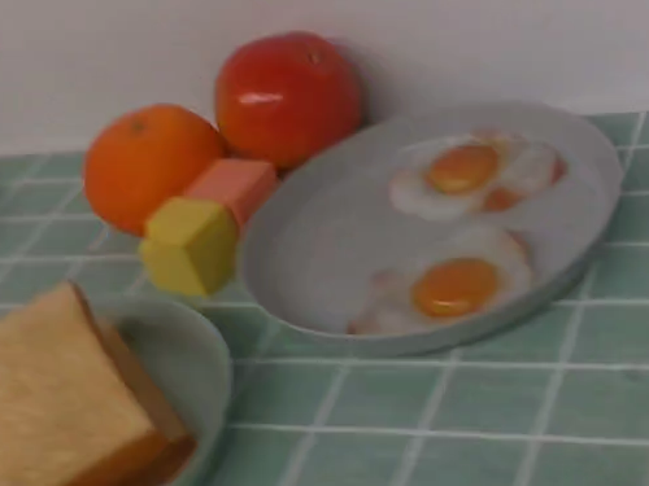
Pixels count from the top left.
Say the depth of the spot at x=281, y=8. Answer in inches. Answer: 25.8
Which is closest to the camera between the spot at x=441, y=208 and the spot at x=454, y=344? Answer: spot at x=454, y=344
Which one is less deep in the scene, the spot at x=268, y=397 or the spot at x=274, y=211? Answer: spot at x=268, y=397
